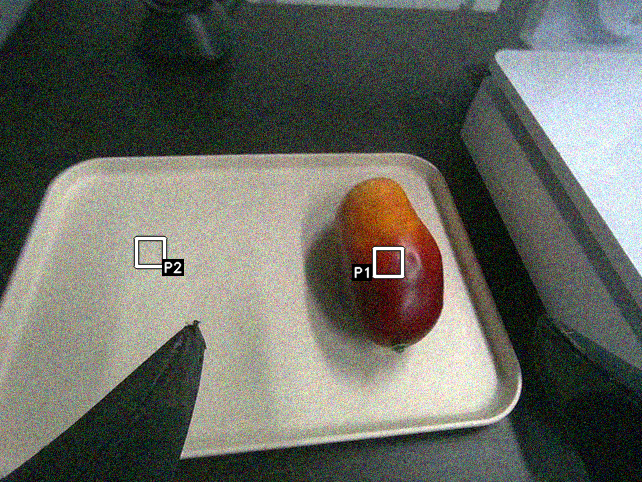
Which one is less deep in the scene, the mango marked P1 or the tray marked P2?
The mango.

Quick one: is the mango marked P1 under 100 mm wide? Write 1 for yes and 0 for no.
1

